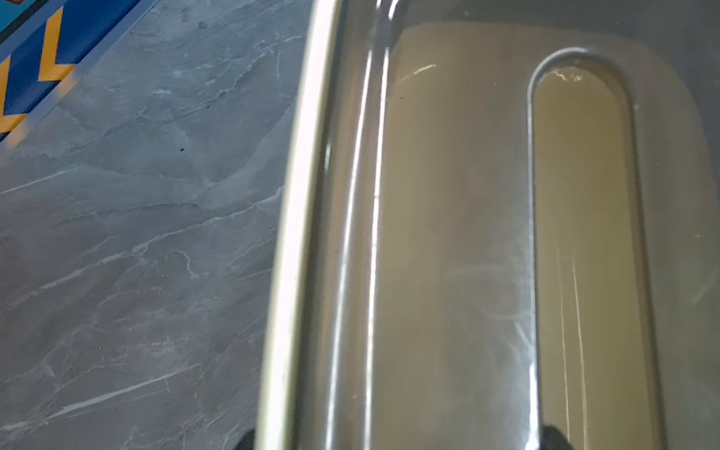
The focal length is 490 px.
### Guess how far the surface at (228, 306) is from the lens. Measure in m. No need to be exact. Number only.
0.52

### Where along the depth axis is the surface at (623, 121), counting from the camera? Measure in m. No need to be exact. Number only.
0.10

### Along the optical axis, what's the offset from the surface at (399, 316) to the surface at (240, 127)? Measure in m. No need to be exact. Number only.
0.51

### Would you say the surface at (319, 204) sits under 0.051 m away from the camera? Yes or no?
No.

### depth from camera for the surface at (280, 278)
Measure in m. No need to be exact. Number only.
0.09

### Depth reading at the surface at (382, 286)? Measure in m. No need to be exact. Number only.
0.09

